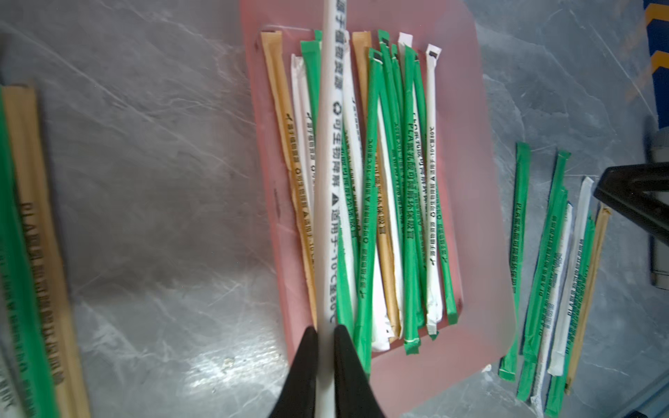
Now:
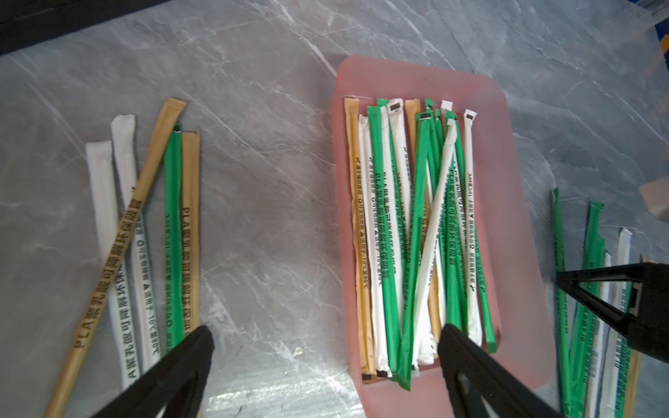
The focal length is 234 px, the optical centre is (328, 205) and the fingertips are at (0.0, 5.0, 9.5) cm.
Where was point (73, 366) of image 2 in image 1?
out of view
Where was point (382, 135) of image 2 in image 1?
[323, 81]
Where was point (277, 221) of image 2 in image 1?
[182, 207]
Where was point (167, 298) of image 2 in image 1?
[14, 334]
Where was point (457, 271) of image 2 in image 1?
[416, 245]
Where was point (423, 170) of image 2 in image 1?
[377, 125]
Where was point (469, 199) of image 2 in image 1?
[430, 159]
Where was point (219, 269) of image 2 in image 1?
[101, 280]
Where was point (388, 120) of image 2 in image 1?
[331, 60]
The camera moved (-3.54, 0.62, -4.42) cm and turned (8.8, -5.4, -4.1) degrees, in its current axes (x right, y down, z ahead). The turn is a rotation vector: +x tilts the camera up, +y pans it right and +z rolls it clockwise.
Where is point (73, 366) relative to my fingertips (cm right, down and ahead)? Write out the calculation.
Same point in image 1: out of view, so can't triangulate
Depth by eye ~ 14.2 cm
Right of the camera ~ -15.6 cm
Down from the camera ~ 9.2 cm
Offset = (right, down, depth) - fingertips = (-15.6, 9.2, 14.2) - (0.0, 5.0, 9.5) = (-15.6, 4.2, 4.7) cm
Between the fingers? no
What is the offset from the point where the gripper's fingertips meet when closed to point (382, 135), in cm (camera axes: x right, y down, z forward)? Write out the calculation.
Same point in image 1: (323, 81)
Lens distortion: small
With the camera's turn undone = (323, 81) rotated by (-8.8, 5.4, 4.1) degrees = (352, 124)
Shift in x = 352 - 382 = -30 px
Pixels from centre = 352 - 328 = 24 px
Depth = (focal length * move right - pixels from centre * move ahead) / shift = (234 * (-3.54) - 24 * (-4.42)) / (-30) = (-828.36 - (-106.08)) / (-30) = -722.28 / (-30) = 24.1 cm
Right of the camera ~ 5.5 cm
Down from the camera ~ -6.8 cm
Offset = (right, down, depth) - fingertips = (5.5, -6.8, 24.1) - (0.0, 5.0, 9.5) = (5.5, -11.8, 14.6) cm
Between the fingers? no
